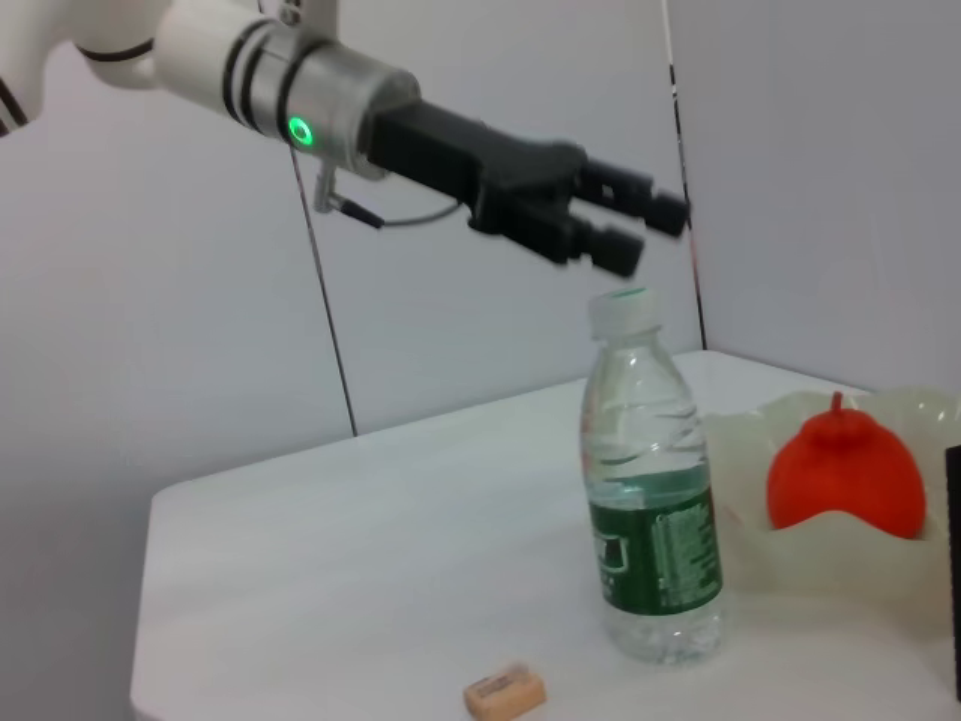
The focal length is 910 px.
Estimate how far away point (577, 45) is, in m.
0.922
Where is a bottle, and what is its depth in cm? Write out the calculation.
Position in the image: (641, 434)
Edge pixels: (623, 292), (670, 664)
Size in pixels = √((670 − 623)² + (664 − 292)²) = 375 px
True size ≈ 17.8 cm
Distance from the camera = focal length × true size / size in pixels = 910 × 17.8 / 375 = 43.2 cm
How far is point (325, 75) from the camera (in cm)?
43.9
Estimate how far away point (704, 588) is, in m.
0.425
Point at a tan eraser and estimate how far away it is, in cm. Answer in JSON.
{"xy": [512, 691], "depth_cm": 41.9}
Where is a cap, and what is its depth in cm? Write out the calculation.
Position in the image: (619, 314)
Edge pixels: (591, 318), (656, 307)
Size in pixels = √((656 − 591)² + (318 − 307)²) = 66 px
True size ≈ 3.0 cm
Distance from the camera = focal length × true size / size in pixels = 910 × 3.0 / 66 = 41.4 cm
